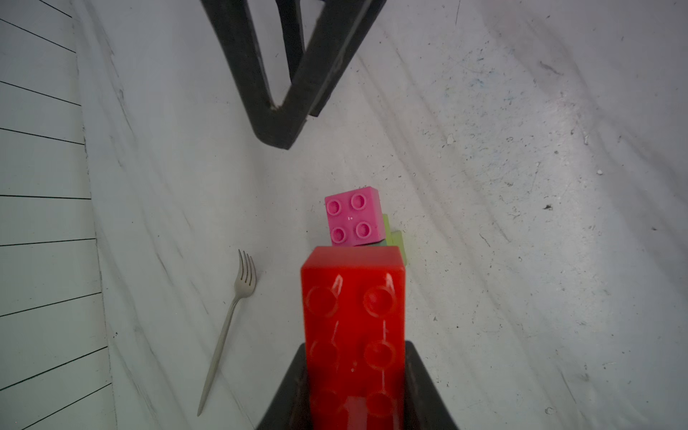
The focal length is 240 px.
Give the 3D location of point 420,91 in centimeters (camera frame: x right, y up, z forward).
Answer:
(5.9, 10.6, 21.9)

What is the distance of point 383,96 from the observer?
0.228 metres

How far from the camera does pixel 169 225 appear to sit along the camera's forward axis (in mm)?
299

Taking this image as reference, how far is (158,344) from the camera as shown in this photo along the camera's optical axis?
30.6cm

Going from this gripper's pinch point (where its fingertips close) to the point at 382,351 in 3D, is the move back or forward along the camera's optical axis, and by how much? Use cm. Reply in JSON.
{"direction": "back", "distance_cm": 3.0}

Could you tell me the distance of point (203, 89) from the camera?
28.2 centimetres

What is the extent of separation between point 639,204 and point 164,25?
50.9 centimetres

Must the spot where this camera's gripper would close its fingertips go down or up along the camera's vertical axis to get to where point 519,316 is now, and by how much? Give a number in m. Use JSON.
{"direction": "down", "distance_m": 0.028}

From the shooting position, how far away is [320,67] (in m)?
0.086

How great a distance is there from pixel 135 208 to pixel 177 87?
15.6 centimetres

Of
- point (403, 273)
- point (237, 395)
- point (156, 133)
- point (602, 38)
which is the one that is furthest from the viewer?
point (156, 133)

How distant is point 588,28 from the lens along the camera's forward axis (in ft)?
0.610

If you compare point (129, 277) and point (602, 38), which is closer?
point (602, 38)

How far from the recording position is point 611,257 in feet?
0.607

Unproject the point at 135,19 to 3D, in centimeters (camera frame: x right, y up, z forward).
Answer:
(-28.2, 23.6, 30.9)

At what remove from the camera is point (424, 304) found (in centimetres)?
22.1

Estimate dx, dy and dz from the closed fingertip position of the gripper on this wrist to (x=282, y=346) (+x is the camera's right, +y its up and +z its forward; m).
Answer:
(-0.079, -0.081, 0.165)

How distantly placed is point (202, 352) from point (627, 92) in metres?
0.468

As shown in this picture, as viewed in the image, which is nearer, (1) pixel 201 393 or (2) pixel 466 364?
(2) pixel 466 364

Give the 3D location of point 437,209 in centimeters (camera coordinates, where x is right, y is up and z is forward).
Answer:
(7.3, 0.6, 21.7)

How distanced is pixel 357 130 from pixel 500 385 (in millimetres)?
248

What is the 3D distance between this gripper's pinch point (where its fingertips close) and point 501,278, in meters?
0.165

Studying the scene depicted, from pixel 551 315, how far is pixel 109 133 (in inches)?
21.24

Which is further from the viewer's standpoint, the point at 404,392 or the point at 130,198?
the point at 130,198

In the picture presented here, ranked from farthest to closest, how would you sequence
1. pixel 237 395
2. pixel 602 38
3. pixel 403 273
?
pixel 237 395
pixel 602 38
pixel 403 273

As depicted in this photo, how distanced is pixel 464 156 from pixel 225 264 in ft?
0.896

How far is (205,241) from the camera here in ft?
0.933
